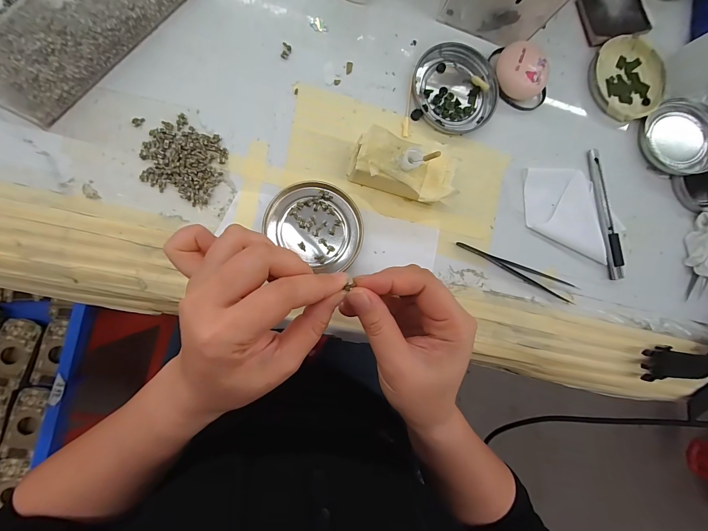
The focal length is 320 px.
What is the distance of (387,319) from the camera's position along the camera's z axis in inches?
7.62

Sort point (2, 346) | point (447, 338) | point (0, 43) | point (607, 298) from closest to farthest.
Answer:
point (447, 338), point (0, 43), point (607, 298), point (2, 346)

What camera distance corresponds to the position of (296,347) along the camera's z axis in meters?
0.185

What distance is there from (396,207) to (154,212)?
0.195 metres

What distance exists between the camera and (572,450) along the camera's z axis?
128.5 centimetres

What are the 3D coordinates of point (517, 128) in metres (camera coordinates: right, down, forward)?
(0.155, -0.131, 0.301)

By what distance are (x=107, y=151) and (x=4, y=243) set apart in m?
0.095

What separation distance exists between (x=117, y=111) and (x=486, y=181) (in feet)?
1.018

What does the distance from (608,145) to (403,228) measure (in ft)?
0.749

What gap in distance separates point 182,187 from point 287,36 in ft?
0.508

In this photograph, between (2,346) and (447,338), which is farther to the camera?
(2,346)

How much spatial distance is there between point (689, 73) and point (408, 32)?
0.284 metres

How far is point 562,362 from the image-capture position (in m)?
0.292

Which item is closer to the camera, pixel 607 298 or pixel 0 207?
pixel 0 207

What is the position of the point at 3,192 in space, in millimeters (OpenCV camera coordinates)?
(-255, -53, 230)

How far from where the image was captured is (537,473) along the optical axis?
4.251ft

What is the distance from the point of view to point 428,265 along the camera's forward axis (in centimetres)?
27.9

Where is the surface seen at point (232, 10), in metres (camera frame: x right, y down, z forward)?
(-0.100, -0.211, 0.262)

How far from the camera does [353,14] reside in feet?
0.918

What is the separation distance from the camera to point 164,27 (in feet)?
0.823

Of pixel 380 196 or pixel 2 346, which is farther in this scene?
pixel 2 346

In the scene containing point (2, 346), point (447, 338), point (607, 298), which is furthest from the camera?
point (2, 346)

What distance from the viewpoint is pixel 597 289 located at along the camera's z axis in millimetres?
306
